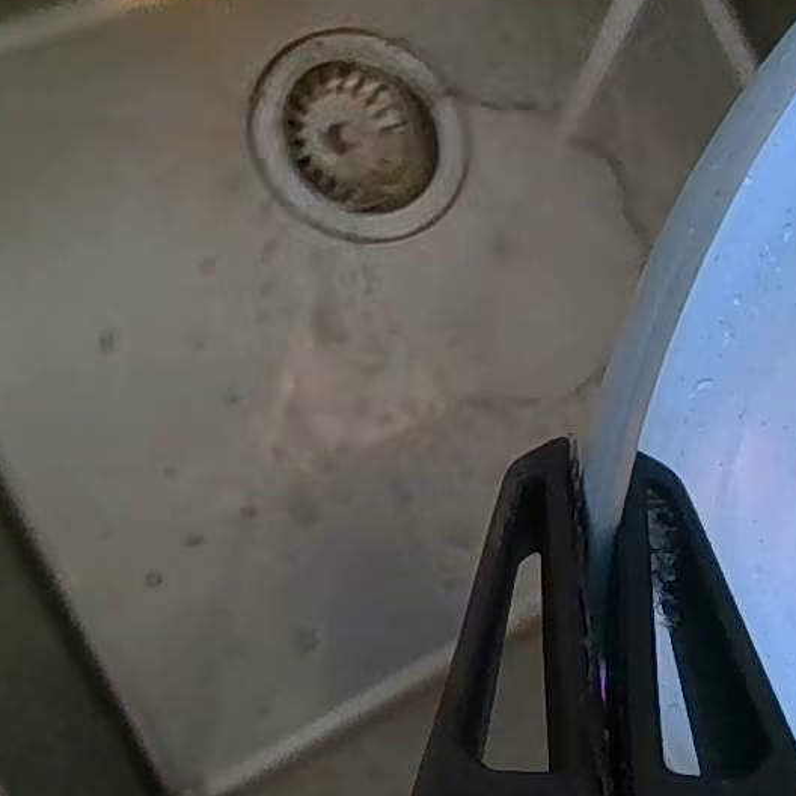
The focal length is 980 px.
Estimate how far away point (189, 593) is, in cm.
48.2
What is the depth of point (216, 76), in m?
0.509
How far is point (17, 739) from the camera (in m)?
0.296
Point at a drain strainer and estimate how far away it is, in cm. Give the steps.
Location: (356, 128)
Opposite edges: (251, 135), (462, 135)
Apparent size = 462 - 251 = 211 px
True size ≈ 11.5 cm
Distance = focal length × true size / apparent size = 980 × 11.5 / 211 = 53.4 cm
